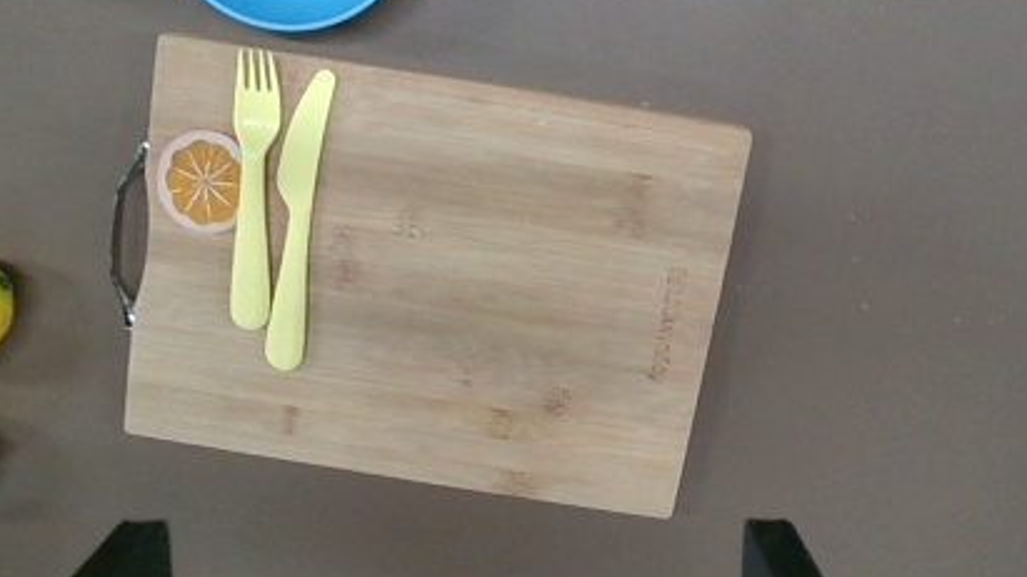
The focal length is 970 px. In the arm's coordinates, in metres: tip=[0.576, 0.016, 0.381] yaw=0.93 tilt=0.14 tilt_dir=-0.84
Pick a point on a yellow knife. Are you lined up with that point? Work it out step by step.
Yellow knife: pixel (303, 141)
Going straight down, the gripper lands at: (519, 136)
Error right in the image ≈ -0.118 m
Error up in the image ≈ -0.001 m
Image right, in the arm's axes = (cos(yaw), sin(yaw)) = (cos(0.93), sin(0.93)) = (0.598, 0.802)
Image up, in the arm's axes = (-sin(yaw), cos(yaw)) = (-0.802, 0.598)
Move = error right * image right + error up * image up = -0.118 * (0.598, 0.802) + (-0.001) * (-0.802, 0.598) = (-0.070, -0.095) m
Goal = tip + move = (0.576, 0.016) + (-0.070, -0.095) = (0.506, -0.079) m
Length of the move = sqrt((-0.070)^2 + (-0.095)^2) = 0.118 m
Lined up (within 0.02 m)? 0.118 >= 0.02, so no
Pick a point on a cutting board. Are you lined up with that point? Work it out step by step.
Cutting board: pixel (520, 251)
Going straight down, the gripper lands at: (519, 136)
Error right in the image ≈ 0.000 m
Error up in the image ≈ -0.065 m
Image right, in the arm's axes = (cos(yaw), sin(yaw)) = (cos(0.93), sin(0.93)) = (0.598, 0.802)
Image up, in the arm's axes = (-sin(yaw), cos(yaw)) = (-0.802, 0.598)
Move = error right * image right + error up * image up = 0.000 * (0.598, 0.802) + (-0.065) * (-0.802, 0.598) = (0.052, -0.039) m
Goal = tip + move = (0.576, 0.016) + (0.052, -0.039) = (0.628, -0.023) m
Length of the move = sqrt(0.052^2 + (-0.039)^2) = 0.065 m
Lined up (within 0.02 m)? 0.065 >= 0.02, so no
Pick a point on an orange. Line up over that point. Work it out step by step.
Orange: pixel (198, 166)
Going straight down, the gripper lands at: (519, 136)
Error right in the image ≈ -0.177 m
Error up in the image ≈ -0.014 m
Image right, in the arm's axes = (cos(yaw), sin(yaw)) = (cos(0.93), sin(0.93)) = (0.598, 0.802)
Image up, in the arm's axes = (-sin(yaw), cos(yaw)) = (-0.802, 0.598)
Move = error right * image right + error up * image up = -0.177 * (0.598, 0.802) + (-0.014) * (-0.802, 0.598) = (-0.095, -0.150) m
Goal = tip + move = (0.576, 0.016) + (-0.095, -0.150) = (0.481, -0.134) m
Length of the move = sqrt((-0.095)^2 + (-0.150)^2) = 0.178 m
Lined up before moving (within 0.02 m)? 0.178 >= 0.02, so no
